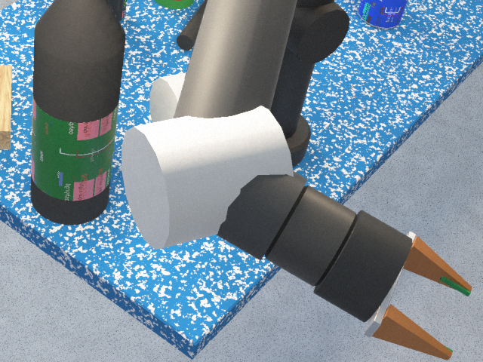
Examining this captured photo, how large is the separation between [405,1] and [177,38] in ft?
1.146

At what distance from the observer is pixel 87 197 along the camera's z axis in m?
1.052

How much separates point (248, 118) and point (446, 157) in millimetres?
1794

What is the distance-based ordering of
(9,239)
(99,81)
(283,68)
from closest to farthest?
(99,81)
(283,68)
(9,239)

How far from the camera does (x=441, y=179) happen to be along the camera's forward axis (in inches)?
94.25

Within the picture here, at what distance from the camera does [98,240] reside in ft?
3.504

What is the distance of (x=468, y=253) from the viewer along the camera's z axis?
223.2 cm

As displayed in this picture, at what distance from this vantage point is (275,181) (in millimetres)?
722

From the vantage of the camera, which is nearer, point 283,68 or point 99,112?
point 99,112

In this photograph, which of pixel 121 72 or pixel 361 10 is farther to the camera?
pixel 361 10

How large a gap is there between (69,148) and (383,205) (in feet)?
4.598

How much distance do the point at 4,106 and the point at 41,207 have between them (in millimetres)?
153

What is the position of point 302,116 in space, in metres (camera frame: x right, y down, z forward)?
(0.077, -0.081, 1.219)

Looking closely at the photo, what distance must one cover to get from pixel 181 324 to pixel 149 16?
1.740ft

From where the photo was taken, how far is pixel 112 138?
1.023 meters

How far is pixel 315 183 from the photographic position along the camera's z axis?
1189 millimetres

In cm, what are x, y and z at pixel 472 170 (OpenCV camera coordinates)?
(58.3, -2.8, 243.7)

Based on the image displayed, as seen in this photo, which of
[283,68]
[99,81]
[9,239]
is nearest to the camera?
[99,81]

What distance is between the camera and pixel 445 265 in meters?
0.767

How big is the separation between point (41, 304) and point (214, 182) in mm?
1307

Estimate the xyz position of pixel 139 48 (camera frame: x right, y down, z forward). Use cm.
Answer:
(-13.8, -18.0, 131.4)

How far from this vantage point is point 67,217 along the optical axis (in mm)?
1067
